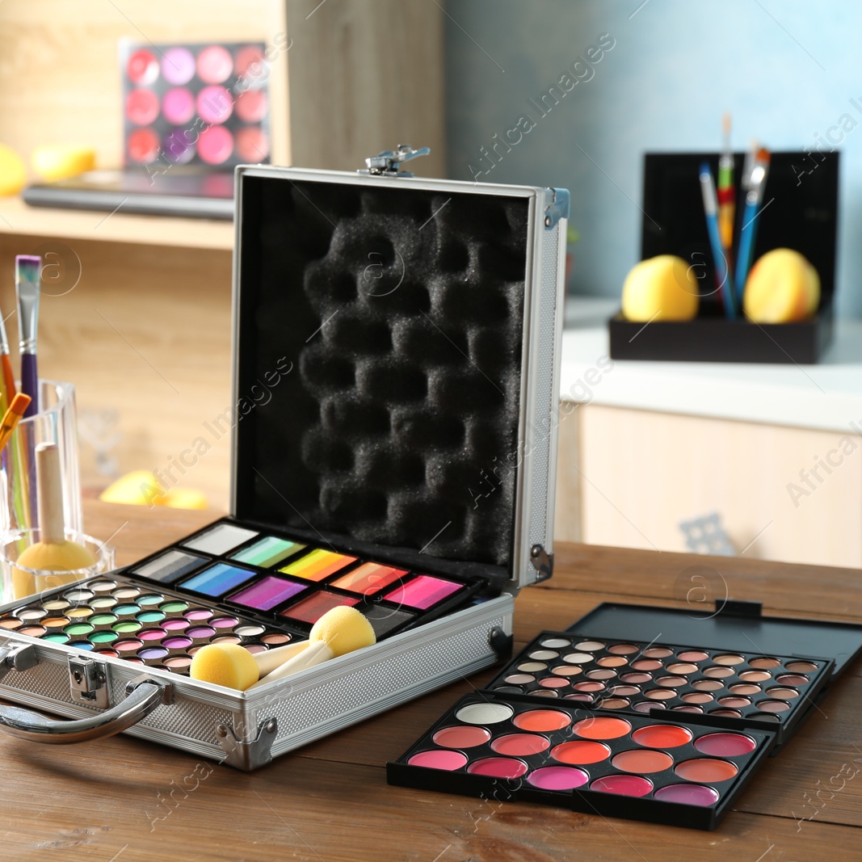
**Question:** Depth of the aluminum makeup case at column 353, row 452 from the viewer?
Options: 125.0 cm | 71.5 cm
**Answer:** 125.0 cm

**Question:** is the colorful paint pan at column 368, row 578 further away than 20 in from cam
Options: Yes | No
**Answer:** Yes

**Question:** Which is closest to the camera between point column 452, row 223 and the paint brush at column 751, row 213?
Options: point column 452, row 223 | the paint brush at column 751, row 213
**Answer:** point column 452, row 223

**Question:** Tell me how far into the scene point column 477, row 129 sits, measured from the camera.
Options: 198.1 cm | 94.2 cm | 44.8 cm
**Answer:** 198.1 cm

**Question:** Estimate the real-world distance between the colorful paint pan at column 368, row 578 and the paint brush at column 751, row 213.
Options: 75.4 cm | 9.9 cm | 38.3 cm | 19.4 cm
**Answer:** 75.4 cm

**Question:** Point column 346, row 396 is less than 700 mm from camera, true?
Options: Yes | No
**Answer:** No

